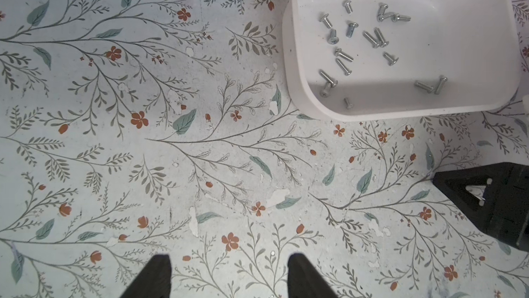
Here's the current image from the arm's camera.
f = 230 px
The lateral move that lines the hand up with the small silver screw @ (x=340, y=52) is 0.132 metres right.
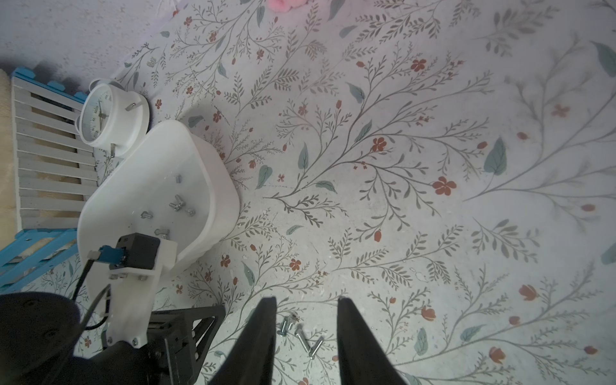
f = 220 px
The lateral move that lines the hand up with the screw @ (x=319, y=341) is 0.015 metres right.
